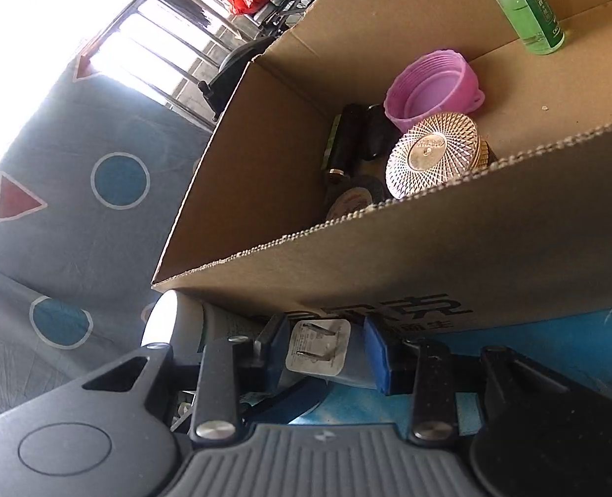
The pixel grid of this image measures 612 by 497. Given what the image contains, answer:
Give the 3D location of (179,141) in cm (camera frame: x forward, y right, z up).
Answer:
(140.7, -52.1, 43.4)

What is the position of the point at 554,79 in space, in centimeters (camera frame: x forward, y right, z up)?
(18.0, 15.9, 10.8)

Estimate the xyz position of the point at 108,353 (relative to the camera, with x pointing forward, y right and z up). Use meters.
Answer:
(1.128, -0.696, -0.373)

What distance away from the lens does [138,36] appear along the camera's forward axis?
1360 millimetres

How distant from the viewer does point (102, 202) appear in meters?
1.189

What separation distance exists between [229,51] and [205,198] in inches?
68.68

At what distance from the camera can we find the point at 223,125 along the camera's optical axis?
0.268 m

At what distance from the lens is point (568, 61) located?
0.571 feet

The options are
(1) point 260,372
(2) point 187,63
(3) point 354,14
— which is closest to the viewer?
(1) point 260,372

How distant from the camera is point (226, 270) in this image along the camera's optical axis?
0.489ft

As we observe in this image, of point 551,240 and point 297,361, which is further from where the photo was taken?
point 297,361

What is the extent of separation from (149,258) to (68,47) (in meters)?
1.160

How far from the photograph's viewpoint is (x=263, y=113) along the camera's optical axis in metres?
0.297

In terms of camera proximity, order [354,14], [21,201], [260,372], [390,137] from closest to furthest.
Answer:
[260,372] < [354,14] < [390,137] < [21,201]

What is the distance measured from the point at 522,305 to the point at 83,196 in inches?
53.57

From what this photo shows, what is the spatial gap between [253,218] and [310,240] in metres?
0.164

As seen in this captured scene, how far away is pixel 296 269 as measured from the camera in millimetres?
138

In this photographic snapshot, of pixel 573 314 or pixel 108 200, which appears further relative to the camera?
pixel 108 200

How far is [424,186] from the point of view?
0.183m

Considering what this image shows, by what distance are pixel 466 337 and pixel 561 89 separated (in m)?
0.164

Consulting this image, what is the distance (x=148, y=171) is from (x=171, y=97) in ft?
1.221

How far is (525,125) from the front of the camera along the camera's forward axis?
0.624 ft

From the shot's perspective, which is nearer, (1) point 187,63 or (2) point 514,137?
(2) point 514,137
